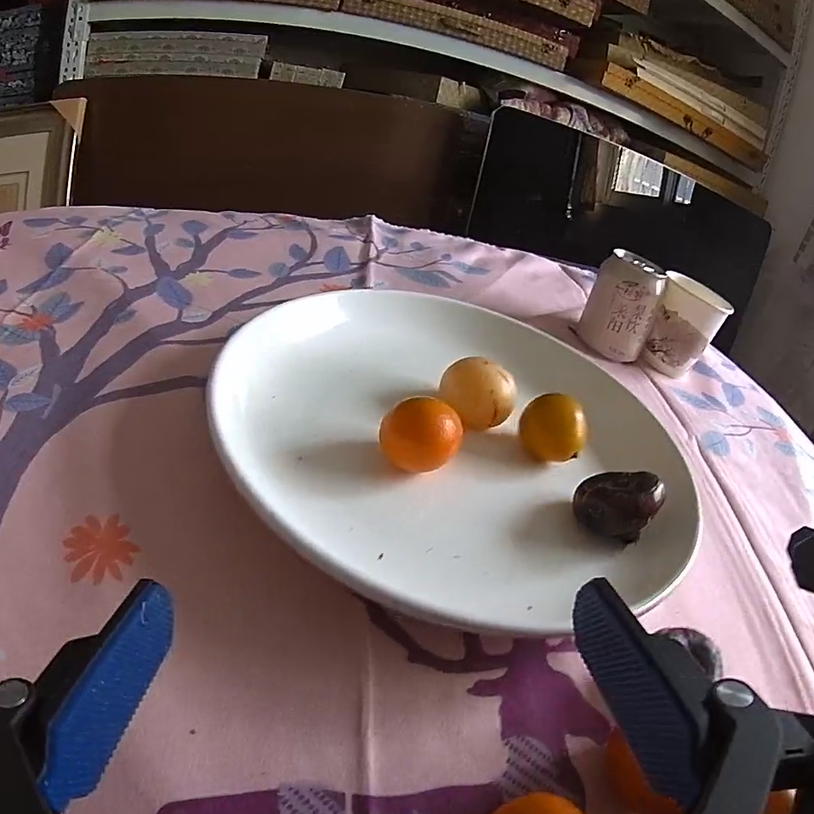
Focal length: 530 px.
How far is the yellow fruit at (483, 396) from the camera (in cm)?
28.2
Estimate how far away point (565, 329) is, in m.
0.452
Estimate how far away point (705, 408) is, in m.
0.389
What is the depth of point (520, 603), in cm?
19.4
